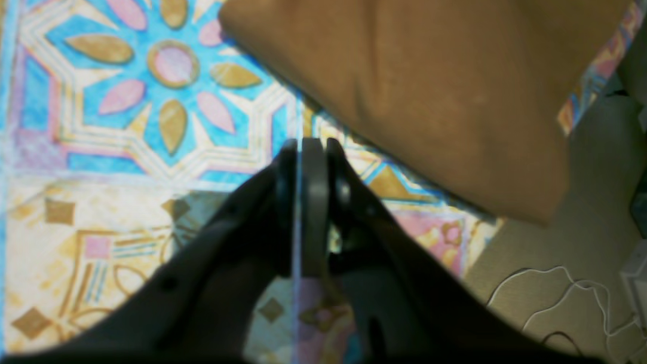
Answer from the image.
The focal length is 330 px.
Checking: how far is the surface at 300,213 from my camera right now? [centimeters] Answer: 9.2
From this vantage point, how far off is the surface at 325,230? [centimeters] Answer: 9.5
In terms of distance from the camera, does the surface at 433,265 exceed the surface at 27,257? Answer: no
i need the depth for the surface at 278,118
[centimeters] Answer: 13.4
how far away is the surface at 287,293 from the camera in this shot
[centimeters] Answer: 13.4
